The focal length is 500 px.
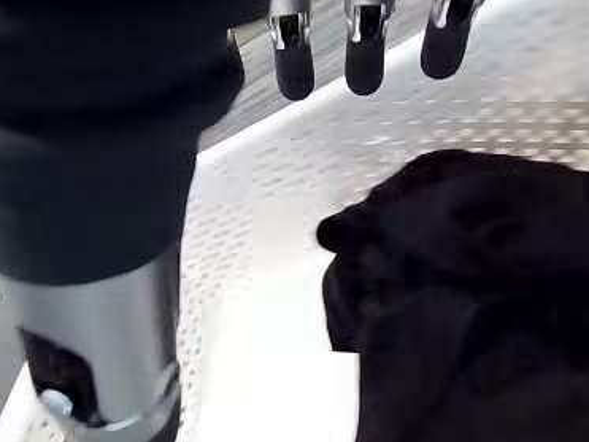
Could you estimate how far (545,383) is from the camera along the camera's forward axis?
219mm

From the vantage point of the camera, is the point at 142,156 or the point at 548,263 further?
the point at 548,263

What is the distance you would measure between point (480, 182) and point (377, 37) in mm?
127

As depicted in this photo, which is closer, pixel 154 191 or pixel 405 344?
pixel 154 191

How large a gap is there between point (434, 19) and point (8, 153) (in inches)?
5.66

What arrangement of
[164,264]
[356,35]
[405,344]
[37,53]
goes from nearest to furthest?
[37,53], [164,264], [356,35], [405,344]

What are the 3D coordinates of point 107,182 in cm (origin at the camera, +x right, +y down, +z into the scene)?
(-2.3, -0.5, 6.0)

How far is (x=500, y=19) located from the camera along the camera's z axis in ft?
0.764

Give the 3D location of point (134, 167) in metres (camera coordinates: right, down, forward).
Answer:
(-0.019, -0.006, 0.060)

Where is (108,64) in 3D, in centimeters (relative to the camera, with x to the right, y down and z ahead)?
(-1.9, -1.6, 5.1)

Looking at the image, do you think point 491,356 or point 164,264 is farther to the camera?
point 491,356

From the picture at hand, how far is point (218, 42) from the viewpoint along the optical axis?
0.059 meters

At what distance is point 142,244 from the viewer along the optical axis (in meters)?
0.068

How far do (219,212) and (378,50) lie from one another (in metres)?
0.178

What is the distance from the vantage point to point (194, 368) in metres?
0.355

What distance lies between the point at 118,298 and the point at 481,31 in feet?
0.740

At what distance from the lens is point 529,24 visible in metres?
0.234

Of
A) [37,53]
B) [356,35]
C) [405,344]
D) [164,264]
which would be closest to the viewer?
[37,53]

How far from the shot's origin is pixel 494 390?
0.226 meters

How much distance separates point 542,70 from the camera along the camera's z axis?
0.822 ft

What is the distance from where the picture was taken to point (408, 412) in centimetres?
23.2

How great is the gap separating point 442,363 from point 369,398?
0.040m

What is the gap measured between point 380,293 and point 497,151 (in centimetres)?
10.6
